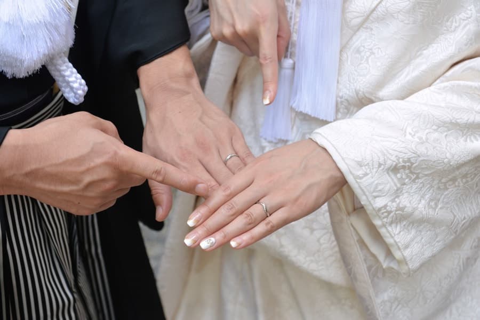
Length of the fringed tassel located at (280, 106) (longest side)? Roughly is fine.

around 9 centimetres

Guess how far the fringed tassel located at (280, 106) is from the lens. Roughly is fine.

around 83 centimetres

